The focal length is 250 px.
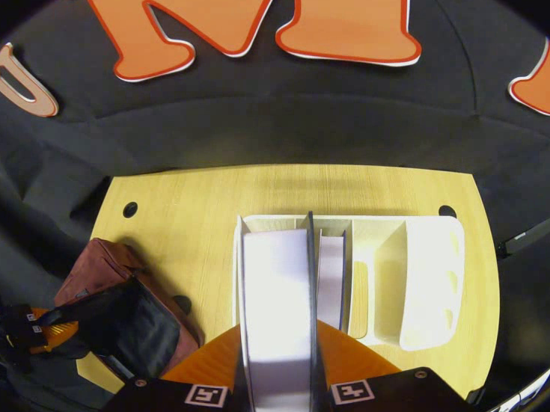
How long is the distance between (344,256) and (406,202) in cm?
35.9

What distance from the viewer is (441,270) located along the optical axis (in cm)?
28.4

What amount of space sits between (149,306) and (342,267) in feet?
1.31

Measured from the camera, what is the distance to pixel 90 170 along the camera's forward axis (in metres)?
0.60

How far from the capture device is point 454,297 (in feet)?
0.86

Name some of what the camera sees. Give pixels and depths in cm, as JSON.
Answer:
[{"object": "schoolbag", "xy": [109, 284], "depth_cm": 39.2}, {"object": "white book", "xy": [276, 321], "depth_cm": 10.3}, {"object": "bookshelf", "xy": [420, 277], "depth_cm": 28.8}]

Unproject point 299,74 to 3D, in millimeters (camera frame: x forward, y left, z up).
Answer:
(250, -30, 179)

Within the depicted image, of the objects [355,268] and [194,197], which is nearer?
[355,268]

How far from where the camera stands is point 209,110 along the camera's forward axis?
334mm

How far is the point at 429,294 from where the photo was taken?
27.7 centimetres

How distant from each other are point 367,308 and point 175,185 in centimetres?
57.3

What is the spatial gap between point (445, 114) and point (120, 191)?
82.2 cm

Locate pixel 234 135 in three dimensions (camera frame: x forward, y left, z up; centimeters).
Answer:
(41.8, 7.2, 14.5)

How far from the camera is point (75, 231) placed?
60.5 cm

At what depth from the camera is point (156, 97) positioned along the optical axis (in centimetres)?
29.3

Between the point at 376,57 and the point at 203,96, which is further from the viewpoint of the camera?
the point at 203,96

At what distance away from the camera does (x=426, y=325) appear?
0.26 m

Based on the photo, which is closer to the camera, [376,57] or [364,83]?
[376,57]
